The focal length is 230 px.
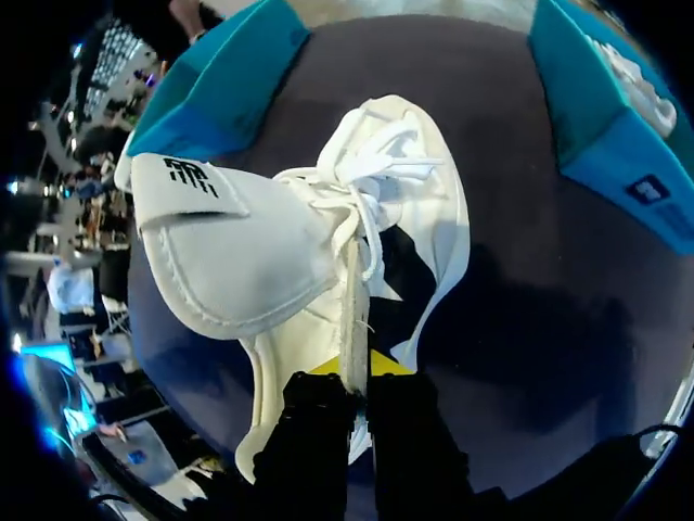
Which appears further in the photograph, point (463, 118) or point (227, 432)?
point (227, 432)

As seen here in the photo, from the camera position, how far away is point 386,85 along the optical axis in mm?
226

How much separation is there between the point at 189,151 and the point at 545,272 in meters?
0.56

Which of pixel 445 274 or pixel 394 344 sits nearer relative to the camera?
pixel 445 274

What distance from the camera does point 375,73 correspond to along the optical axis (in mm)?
230

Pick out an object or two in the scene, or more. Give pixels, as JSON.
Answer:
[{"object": "shoe", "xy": [434, 206]}]

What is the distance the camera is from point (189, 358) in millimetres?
327

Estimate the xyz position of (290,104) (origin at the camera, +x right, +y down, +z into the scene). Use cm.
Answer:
(-10.8, -24.3, 26.7)

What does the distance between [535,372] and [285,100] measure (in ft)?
1.60

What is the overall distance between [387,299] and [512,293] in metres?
0.13

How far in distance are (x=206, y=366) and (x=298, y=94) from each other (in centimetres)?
47.4

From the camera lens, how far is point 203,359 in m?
0.31

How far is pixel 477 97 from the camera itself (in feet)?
0.63

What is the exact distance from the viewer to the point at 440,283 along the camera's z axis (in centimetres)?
19.7

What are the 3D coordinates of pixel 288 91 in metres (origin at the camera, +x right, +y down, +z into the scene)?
(-0.116, -0.278, 0.270)

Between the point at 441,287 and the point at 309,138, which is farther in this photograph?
the point at 309,138

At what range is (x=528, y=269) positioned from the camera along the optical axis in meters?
0.18

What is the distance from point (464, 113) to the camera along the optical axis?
19.9 cm
